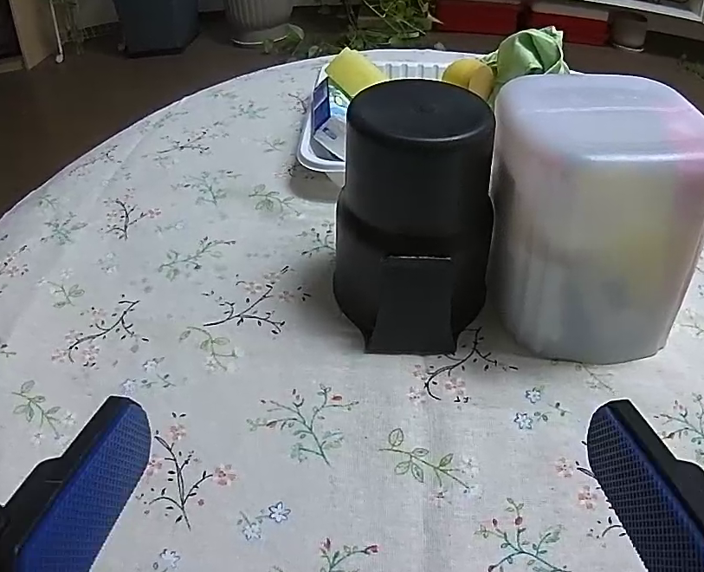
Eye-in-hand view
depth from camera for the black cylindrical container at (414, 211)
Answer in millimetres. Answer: About 229 millimetres.
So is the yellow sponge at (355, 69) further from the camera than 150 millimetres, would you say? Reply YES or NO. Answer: YES.
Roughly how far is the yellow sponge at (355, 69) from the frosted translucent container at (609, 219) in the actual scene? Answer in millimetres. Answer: About 244 millimetres.
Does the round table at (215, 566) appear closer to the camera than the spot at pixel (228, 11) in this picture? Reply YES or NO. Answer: YES.
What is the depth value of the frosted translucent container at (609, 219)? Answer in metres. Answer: About 0.203 metres.
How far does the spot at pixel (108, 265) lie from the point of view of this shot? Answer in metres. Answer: About 0.323 metres.
